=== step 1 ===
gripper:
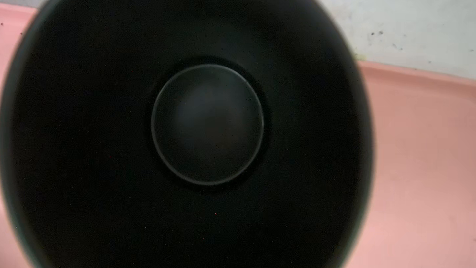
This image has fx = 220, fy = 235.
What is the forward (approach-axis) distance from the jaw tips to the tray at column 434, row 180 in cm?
4.1 cm.
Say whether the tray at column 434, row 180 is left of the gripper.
No.
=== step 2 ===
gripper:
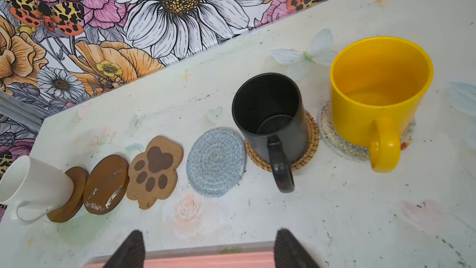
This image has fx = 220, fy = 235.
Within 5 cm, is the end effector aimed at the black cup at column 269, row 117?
No.
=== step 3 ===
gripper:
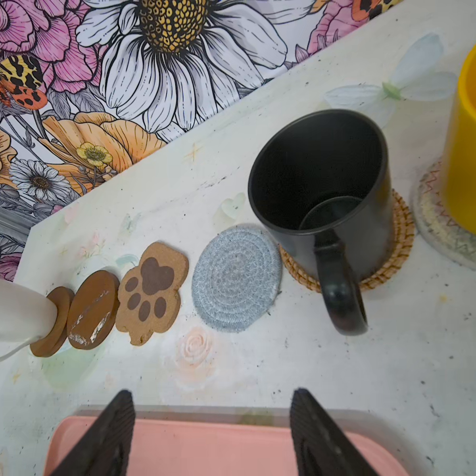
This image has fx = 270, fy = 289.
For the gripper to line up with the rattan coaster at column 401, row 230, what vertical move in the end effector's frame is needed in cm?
0.8 cm up.
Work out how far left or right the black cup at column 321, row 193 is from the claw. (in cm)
9.7 cm right.
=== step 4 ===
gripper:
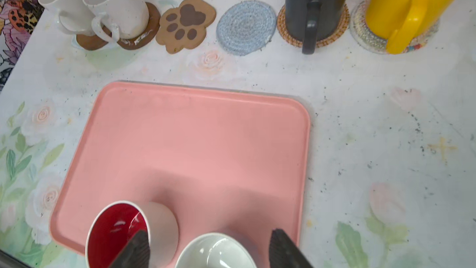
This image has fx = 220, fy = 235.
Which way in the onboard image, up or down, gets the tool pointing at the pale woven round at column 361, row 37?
Up.
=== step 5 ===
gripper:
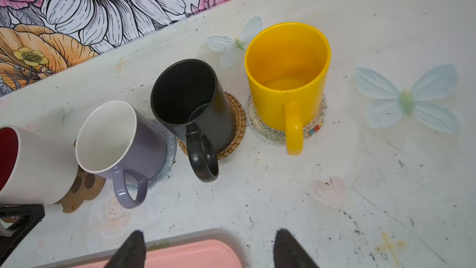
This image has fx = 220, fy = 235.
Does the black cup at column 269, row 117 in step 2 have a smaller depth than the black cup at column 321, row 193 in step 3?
No.
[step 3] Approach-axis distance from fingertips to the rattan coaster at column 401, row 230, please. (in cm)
13.0 cm.
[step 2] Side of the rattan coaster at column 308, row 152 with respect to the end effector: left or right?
Right.
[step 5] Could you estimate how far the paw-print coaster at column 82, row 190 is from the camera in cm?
35.1 cm.
